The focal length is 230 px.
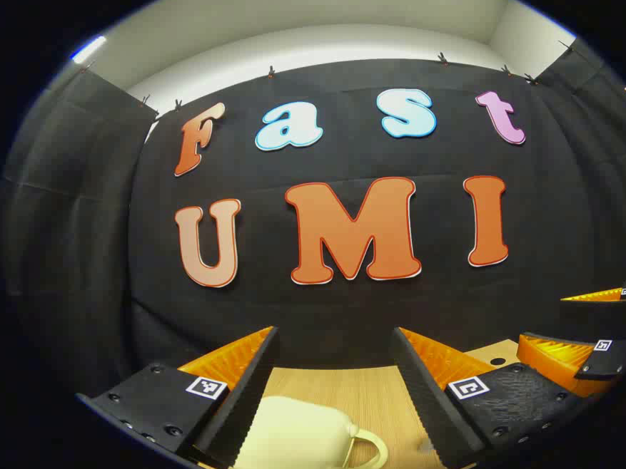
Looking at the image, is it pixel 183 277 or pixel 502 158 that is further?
pixel 183 277

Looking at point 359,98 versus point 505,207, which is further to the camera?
point 359,98

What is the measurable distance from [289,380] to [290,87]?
1173 millimetres

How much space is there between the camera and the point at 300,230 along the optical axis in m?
0.64

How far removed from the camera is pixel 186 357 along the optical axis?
2.380 ft

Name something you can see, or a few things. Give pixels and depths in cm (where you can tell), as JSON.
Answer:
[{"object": "wooden table", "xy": [373, 398], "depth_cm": 45.7}, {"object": "cream suitcase", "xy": [297, 440]}]

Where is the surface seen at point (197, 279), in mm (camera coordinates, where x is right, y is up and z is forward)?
(-404, -178, 701)

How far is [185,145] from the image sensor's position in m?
0.74

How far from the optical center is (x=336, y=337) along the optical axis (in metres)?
0.64

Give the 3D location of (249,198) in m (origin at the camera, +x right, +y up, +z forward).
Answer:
(-0.197, 0.124, 0.671)

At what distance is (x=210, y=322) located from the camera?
704mm

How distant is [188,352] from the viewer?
0.72 m

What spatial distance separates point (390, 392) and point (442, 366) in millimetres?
613

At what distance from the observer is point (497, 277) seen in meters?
0.52

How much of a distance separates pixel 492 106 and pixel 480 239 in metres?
0.60

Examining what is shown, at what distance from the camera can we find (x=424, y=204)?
570 mm

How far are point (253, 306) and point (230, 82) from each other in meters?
1.11
